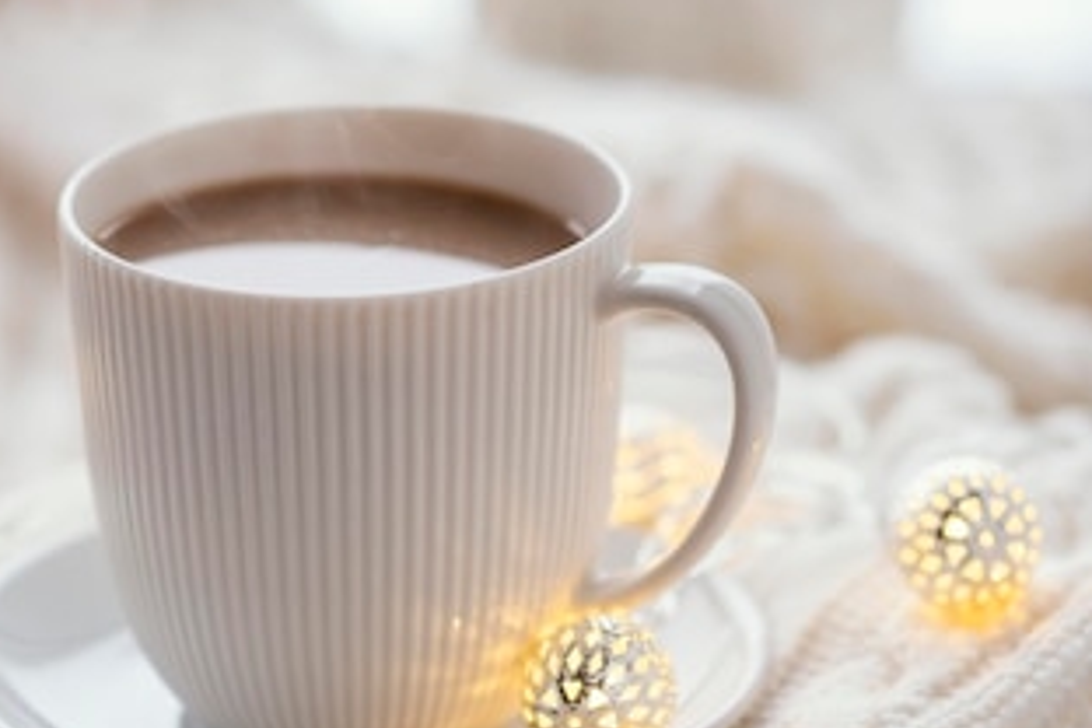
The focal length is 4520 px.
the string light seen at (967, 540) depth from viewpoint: 81.4 cm
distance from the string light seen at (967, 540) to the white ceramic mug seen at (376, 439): 12.7 cm
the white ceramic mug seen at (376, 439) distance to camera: 74.8 cm
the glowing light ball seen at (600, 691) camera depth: 77.0 cm
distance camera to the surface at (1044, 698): 78.2 cm
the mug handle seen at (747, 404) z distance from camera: 77.6 cm
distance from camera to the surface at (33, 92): 120.8 cm
